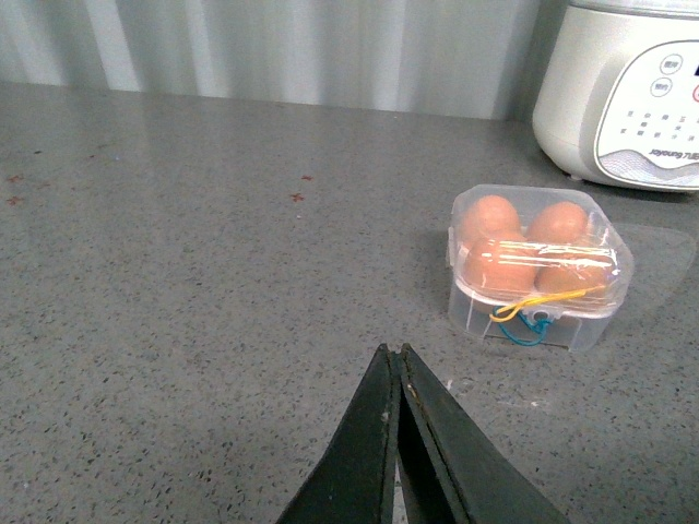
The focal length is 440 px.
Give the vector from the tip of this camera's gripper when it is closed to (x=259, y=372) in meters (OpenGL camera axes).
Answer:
(-0.059, -0.037, -0.142)

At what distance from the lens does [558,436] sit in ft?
0.724

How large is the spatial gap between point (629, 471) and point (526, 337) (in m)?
0.088

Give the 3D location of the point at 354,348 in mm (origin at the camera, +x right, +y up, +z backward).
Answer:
(3, -48, -262)

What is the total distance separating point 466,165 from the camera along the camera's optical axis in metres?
0.522

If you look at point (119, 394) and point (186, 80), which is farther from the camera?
point (186, 80)

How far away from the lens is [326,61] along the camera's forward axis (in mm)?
680

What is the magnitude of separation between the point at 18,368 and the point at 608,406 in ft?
1.069

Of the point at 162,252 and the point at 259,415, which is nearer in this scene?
the point at 259,415

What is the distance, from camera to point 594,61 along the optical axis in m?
0.425

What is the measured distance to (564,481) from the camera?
20.2 centimetres

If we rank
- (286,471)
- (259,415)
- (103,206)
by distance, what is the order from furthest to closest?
(103,206)
(259,415)
(286,471)

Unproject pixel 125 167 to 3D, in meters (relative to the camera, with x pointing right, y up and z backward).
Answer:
(-0.240, 0.109, -0.465)

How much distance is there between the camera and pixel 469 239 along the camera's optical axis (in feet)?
0.918

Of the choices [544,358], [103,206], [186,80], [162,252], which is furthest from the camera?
[186,80]

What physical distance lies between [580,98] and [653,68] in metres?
0.066

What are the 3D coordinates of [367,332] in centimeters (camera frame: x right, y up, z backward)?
(1.2, -4.0, -27.4)

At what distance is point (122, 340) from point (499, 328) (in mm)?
228

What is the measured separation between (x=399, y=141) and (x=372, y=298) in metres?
0.347

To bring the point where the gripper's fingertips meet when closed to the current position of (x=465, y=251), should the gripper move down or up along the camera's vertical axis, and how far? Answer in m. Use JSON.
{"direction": "up", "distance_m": 0.032}

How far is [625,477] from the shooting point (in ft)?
0.671

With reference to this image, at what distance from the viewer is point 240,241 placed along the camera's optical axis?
35.4 centimetres

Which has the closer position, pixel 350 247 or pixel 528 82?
pixel 350 247

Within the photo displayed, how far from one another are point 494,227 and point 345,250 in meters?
0.122

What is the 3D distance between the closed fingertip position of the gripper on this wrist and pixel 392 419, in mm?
28

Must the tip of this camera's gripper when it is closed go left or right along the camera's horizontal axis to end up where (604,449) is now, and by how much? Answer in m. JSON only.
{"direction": "right", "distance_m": 0.119}

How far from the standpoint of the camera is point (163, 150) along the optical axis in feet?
1.682
